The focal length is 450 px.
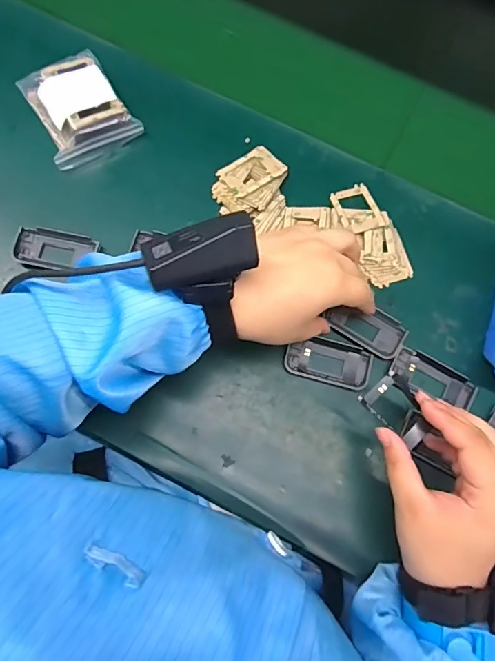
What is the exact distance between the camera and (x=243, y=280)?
306 millimetres

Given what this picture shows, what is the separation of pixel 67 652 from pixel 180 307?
183 millimetres

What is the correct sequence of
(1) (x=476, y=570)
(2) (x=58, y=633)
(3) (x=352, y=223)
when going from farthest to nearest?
(3) (x=352, y=223) → (1) (x=476, y=570) → (2) (x=58, y=633)

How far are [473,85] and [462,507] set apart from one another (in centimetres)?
65.3

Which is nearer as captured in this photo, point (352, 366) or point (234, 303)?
point (234, 303)

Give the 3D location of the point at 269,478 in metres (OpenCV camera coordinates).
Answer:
(0.019, 0.126, 0.379)

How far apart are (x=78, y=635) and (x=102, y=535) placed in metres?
0.046

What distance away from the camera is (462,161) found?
1.668ft

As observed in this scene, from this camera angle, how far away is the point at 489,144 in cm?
49.9

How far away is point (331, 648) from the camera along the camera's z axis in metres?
0.262

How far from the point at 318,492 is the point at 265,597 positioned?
129 millimetres

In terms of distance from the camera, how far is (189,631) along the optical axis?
22.5 cm

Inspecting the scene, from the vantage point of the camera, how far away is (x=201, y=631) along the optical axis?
227 mm

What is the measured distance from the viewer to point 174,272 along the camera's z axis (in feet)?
0.878

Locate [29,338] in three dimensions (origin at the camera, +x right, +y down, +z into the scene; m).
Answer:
(-0.141, 0.005, 0.290)

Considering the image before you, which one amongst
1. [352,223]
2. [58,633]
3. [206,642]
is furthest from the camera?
[352,223]

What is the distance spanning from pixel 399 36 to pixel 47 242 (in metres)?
0.630

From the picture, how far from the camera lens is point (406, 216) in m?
0.443

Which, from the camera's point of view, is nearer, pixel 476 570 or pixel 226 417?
pixel 476 570

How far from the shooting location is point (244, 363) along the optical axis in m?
0.398

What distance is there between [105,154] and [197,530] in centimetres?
36.1

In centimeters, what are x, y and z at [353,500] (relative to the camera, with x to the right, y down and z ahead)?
(9.0, 14.4, 37.8)

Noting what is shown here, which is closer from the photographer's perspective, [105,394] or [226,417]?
[105,394]
